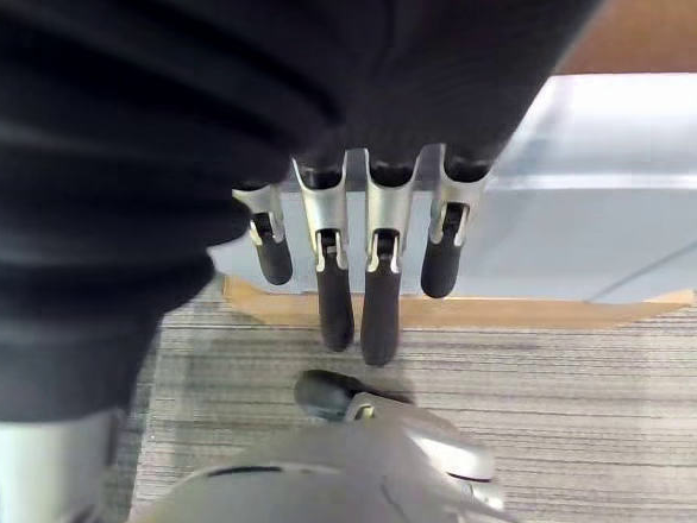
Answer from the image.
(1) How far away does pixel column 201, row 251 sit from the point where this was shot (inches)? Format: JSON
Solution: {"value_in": 3.0}
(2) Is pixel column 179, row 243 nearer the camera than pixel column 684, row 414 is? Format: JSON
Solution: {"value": true}
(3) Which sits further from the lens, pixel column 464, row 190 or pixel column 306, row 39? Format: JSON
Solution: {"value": "pixel column 464, row 190"}
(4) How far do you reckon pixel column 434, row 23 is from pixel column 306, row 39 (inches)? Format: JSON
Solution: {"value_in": 0.8}
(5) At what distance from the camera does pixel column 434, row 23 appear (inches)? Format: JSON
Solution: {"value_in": 2.5}
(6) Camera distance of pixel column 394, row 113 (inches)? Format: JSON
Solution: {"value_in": 3.4}
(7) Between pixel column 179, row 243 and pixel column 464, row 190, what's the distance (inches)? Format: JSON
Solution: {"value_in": 3.7}
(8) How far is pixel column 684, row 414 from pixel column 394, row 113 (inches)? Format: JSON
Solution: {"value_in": 27.5}
